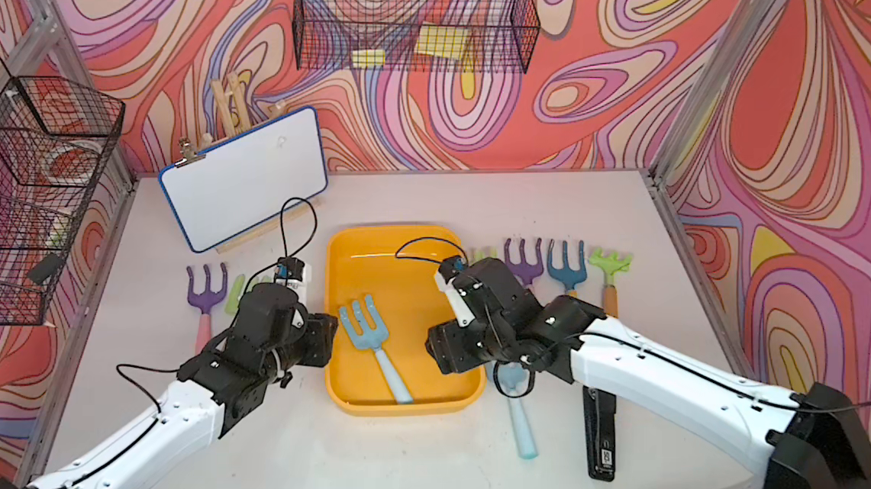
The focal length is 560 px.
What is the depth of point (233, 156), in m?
0.934
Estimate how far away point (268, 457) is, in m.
0.867
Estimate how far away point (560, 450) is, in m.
0.855
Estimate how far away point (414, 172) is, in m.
1.259
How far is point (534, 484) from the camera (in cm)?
83.4
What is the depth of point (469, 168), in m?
1.256
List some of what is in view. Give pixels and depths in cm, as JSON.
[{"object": "wooden easel stand", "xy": [230, 111], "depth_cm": 92.8}, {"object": "blue framed whiteboard", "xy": [208, 193], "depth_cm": 92.8}]
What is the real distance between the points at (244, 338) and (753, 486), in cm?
52.4
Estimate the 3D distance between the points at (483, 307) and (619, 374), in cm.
16.5
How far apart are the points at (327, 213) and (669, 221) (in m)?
0.726
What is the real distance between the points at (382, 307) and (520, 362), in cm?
42.4
